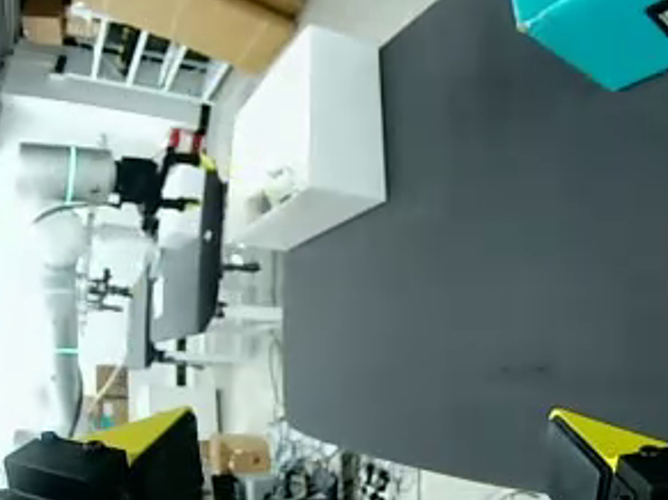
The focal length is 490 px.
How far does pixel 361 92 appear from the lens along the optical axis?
0.785 meters

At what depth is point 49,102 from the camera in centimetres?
433.1

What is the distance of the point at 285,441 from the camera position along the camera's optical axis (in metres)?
2.511

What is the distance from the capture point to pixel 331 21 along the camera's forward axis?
2.856m

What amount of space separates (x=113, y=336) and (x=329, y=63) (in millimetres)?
3979

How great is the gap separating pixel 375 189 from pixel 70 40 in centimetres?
517.3

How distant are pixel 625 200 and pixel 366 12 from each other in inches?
96.15

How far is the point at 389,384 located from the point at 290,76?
0.597 m

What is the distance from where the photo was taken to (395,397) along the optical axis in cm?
69.0

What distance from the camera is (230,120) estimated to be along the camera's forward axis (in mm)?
4409

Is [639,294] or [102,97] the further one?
[102,97]

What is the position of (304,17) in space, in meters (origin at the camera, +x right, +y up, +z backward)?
(-0.245, 1.708, -3.286)

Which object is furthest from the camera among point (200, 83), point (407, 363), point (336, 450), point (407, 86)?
point (200, 83)

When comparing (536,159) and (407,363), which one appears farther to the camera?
(407,363)

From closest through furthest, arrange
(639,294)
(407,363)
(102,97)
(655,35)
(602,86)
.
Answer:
1. (655,35)
2. (639,294)
3. (602,86)
4. (407,363)
5. (102,97)

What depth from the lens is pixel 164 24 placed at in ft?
11.110

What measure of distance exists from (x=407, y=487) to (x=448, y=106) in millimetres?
1586

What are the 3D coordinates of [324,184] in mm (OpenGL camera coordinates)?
(-14, 95, -706)

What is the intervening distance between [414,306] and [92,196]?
56.2 centimetres

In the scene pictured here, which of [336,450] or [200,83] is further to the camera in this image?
[200,83]

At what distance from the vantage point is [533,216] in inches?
20.04

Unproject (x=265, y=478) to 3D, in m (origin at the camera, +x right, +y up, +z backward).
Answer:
(-0.389, -1.223, -2.397)

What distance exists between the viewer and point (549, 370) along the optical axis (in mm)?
466
